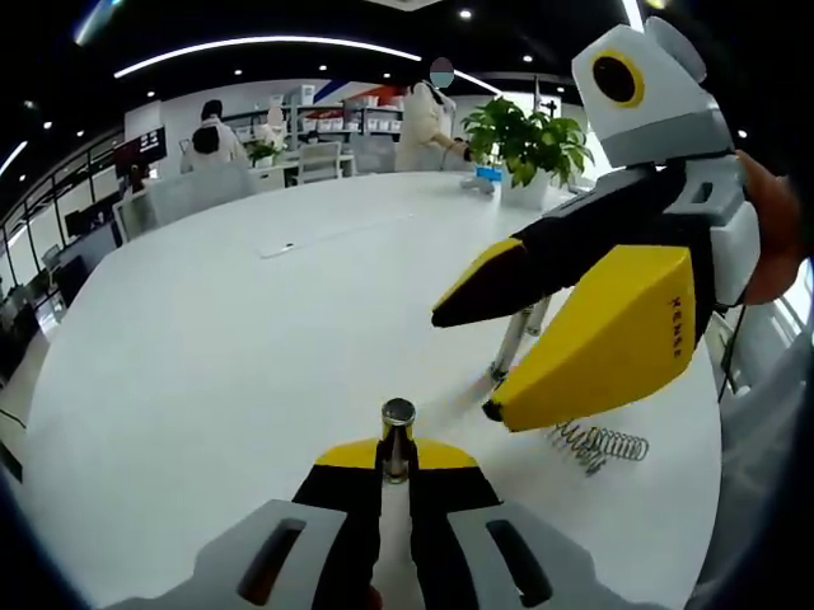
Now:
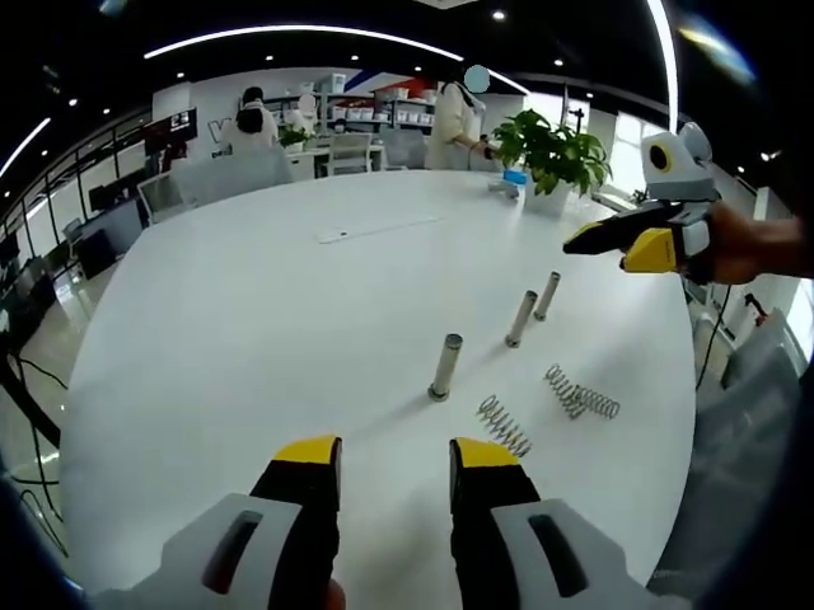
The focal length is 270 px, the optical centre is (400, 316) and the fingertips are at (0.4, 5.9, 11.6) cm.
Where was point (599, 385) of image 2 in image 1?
[621, 425]
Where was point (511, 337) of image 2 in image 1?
[500, 368]
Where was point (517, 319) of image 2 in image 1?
[502, 341]
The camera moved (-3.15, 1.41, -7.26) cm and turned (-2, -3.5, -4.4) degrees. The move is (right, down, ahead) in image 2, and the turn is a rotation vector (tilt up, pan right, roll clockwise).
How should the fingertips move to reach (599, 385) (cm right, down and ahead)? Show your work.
In image 1: (621, 425)
Lens distortion: too large to triangulate
Estimated depth ≈ 20.8 cm
Right of the camera ≈ 19.9 cm
Down from the camera ≈ 6.9 cm
From the fingertips = (right, down, depth) - fingertips = (19.9, 6.9, 20.8) - (0.4, 5.9, 11.6) = (19.5, 1.0, 9.2) cm
Is that point where the fingertips would close? no
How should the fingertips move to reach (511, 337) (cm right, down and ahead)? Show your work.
In image 1: (500, 368)
Lens distortion: small
Corrected for the turn = (500, 368) rotated by (2, 3.5, 4.4) degrees = (514, 368)
Disparity in y = 368 - 337 = 31 px
Pixels from centre = 368 - 316 = 52 px
Depth = (focal length · move down - pixels from centre · move ahead) / disparity = (270 · 1.41 - 52 · (-7.26)) / 31 = (380.7 - (-377.52)) / 31 = 758.22 / 31 = 24.5 cm
Right of the camera ≈ 10.9 cm
Down from the camera ≈ 2.0 cm
From the fingertips = (right, down, depth) - fingertips = (10.9, 2.0, 24.5) - (0.4, 5.9, 11.6) = (10.5, -3.9, 12.9) cm
Is that point where the fingertips would close? no
